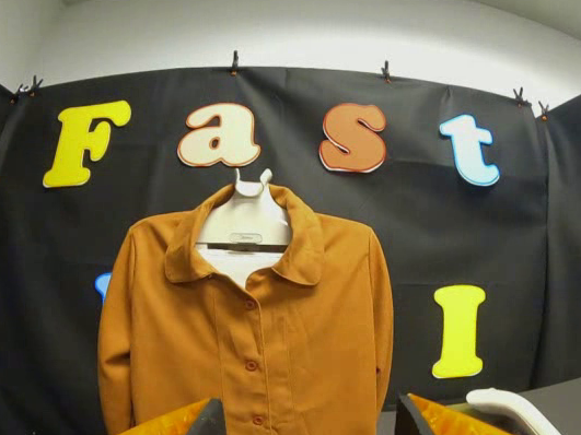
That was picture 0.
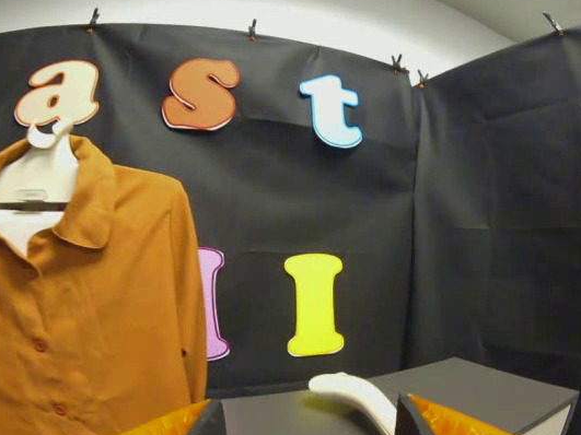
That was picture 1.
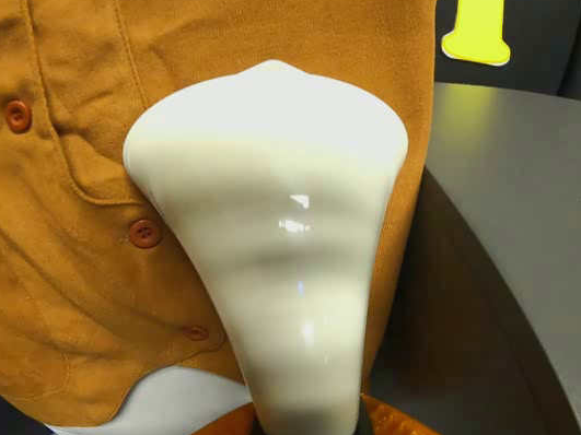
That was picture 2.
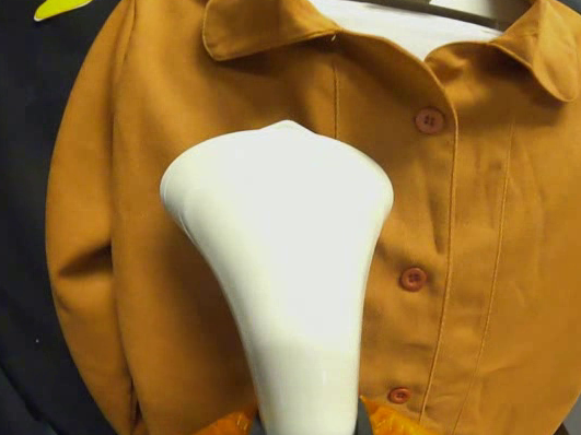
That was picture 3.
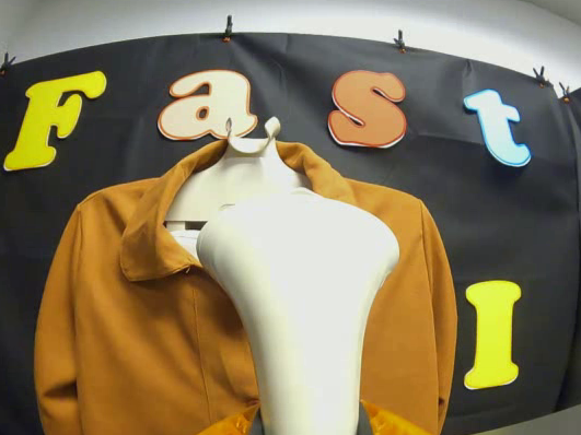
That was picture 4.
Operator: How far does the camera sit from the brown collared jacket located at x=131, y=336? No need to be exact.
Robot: approx. 29 centimeters
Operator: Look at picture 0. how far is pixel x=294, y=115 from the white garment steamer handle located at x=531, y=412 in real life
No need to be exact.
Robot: approx. 103 centimeters
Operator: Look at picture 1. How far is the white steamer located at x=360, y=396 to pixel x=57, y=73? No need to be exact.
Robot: approx. 109 centimeters
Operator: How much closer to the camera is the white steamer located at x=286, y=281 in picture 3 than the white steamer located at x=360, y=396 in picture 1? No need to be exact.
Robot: 29 centimeters
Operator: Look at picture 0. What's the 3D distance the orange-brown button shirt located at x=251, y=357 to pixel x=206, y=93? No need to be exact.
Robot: approx. 92 centimeters
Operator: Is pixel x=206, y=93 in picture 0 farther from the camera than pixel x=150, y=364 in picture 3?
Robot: yep
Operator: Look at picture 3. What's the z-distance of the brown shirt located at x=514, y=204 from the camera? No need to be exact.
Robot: approx. 18 centimeters
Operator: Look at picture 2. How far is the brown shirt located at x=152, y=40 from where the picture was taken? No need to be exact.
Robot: approx. 11 centimeters
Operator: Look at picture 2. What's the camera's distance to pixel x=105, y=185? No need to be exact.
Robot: approx. 13 centimeters
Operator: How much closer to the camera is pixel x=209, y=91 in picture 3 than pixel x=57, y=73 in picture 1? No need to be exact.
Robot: 57 centimeters
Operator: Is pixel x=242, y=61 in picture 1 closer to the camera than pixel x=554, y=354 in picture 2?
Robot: nope
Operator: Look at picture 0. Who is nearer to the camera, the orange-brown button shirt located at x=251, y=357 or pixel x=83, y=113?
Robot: the orange-brown button shirt located at x=251, y=357
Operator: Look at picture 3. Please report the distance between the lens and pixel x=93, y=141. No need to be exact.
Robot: approx. 18 centimeters
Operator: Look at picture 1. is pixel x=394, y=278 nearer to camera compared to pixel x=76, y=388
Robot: nope
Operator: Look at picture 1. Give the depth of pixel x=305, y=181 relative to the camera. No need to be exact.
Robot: approx. 100 centimeters
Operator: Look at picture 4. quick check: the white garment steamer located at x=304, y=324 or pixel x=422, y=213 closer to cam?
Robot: the white garment steamer located at x=304, y=324
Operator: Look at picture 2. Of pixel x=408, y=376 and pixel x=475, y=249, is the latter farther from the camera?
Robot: nope
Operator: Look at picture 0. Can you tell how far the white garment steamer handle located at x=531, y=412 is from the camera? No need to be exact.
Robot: approx. 36 centimeters
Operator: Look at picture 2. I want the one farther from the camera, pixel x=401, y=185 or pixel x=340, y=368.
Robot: pixel x=401, y=185
